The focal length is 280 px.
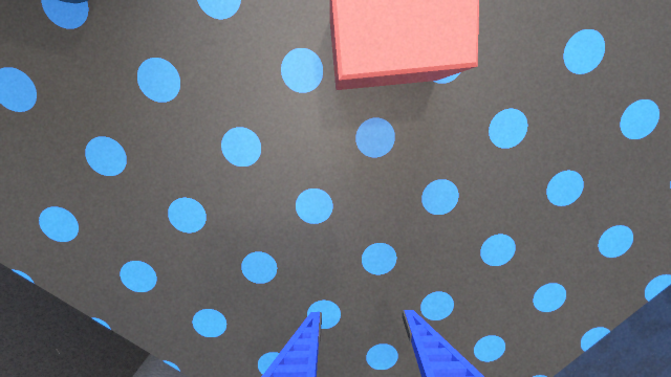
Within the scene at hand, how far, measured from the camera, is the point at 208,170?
0.146 m

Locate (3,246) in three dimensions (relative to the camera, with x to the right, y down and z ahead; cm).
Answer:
(-18.3, 3.2, 15.3)

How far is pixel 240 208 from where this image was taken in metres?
0.152

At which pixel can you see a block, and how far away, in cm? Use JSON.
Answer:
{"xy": [402, 41], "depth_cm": 9.6}

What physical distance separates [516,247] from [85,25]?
0.814ft

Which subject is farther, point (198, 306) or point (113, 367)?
point (113, 367)

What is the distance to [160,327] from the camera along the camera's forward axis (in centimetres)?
16.8

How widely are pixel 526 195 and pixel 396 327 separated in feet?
0.356

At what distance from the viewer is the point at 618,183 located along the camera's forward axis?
0.505 feet

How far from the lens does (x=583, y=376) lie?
3.462ft

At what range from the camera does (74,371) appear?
1.215 ft

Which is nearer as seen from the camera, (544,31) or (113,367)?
(544,31)

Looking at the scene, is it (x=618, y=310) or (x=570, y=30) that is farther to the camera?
(x=618, y=310)

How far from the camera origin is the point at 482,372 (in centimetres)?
18.3

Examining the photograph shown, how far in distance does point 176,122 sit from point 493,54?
16.0 cm

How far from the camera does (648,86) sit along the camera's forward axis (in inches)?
5.57

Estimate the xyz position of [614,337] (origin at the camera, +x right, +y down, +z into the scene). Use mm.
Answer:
(1018, 544, 1015)

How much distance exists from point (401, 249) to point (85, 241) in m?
0.176
